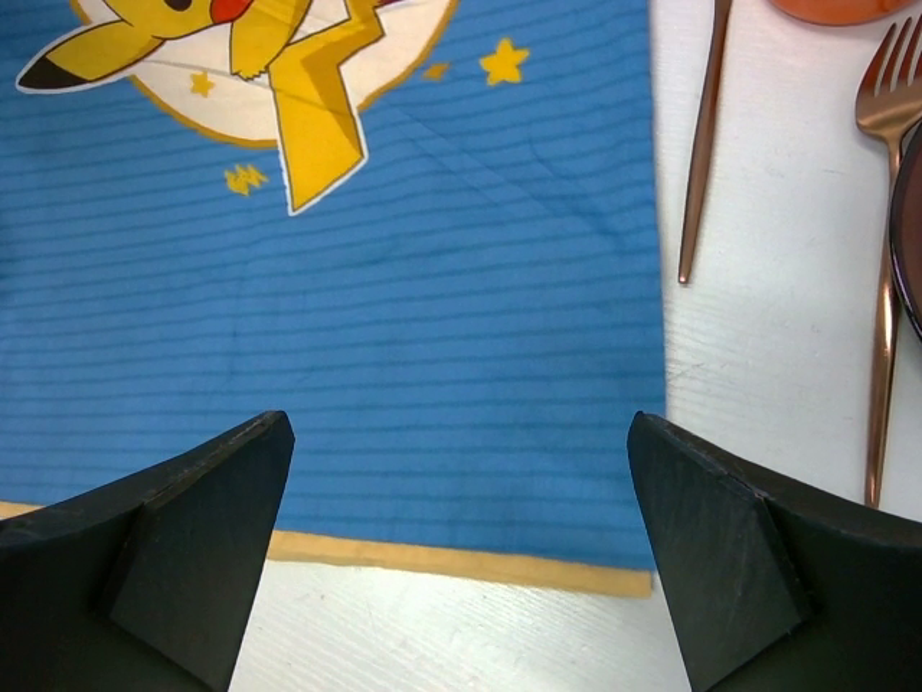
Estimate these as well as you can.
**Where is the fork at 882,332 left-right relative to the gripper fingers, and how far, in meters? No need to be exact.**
Right by 0.18 meters

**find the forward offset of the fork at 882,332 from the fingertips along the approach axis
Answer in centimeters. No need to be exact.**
About 8 centimeters

